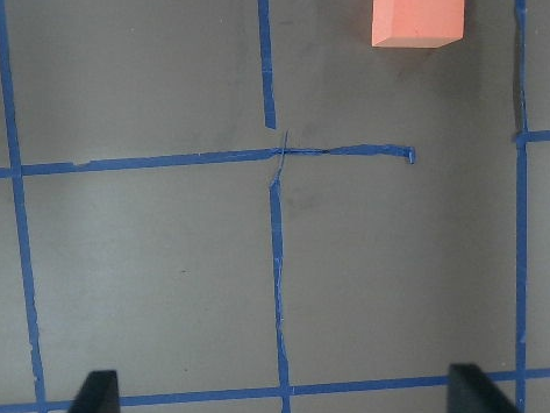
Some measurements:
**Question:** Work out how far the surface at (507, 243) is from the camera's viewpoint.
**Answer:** That's 54.2 cm.

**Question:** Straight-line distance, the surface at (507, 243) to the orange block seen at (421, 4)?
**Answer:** approx 24.9 cm

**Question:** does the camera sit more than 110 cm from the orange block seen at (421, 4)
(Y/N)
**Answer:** N.

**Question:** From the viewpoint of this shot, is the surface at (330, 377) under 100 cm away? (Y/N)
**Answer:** Y.

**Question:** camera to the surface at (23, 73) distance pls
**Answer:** That's 48.4 cm.

